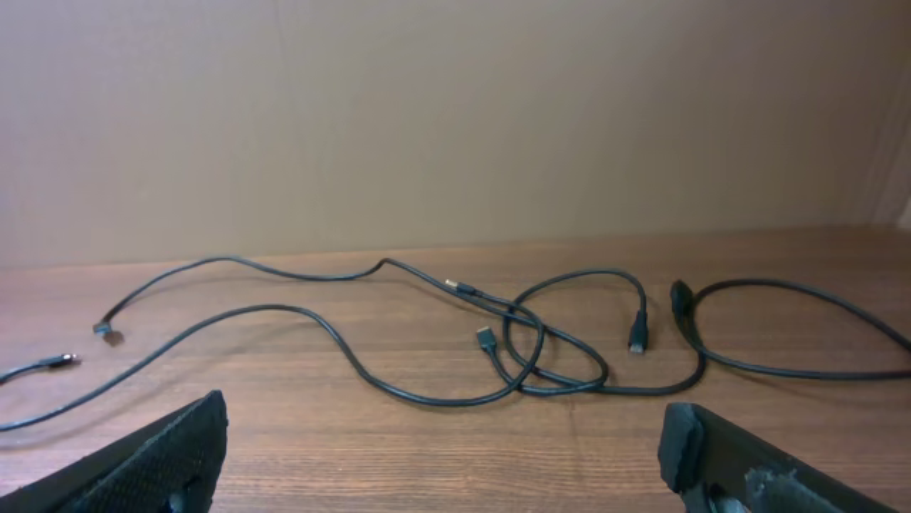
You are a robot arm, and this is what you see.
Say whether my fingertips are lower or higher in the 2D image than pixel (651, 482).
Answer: higher
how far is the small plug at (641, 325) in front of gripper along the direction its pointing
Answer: 280 millimetres
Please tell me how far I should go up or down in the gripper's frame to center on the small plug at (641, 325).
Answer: 158 millimetres down
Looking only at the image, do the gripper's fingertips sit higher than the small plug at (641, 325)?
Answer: no
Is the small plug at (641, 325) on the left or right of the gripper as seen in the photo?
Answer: right
